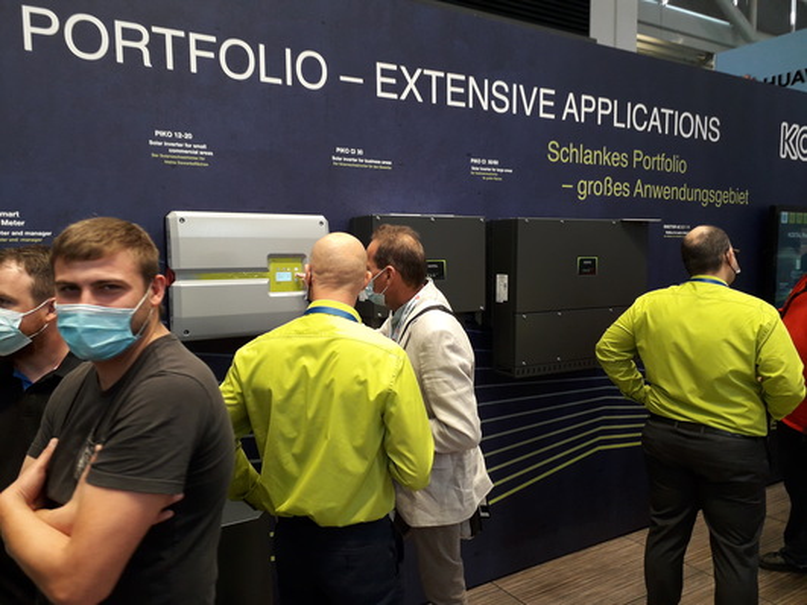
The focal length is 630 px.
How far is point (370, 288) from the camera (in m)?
1.970
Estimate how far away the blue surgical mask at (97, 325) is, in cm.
100.0
